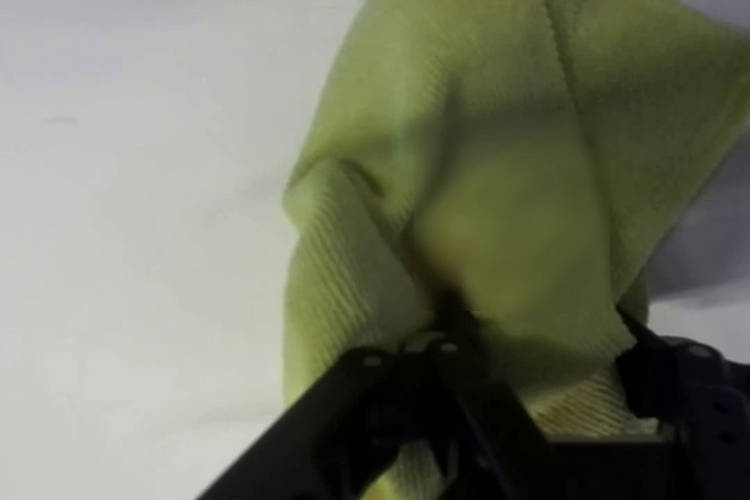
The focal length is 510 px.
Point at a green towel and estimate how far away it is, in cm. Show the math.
Location: (527, 123)
Edge pixels: (292, 176), (670, 225)
Size in pixels = √((670 − 292)² + (225 − 176)²) = 381 px
Real size ≈ 11.5 cm
Distance from the camera = focal length × real size / size in pixels = 510 × 11.5 / 381 = 15.4 cm
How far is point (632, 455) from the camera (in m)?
0.092
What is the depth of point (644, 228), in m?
0.148
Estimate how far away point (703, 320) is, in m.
0.165
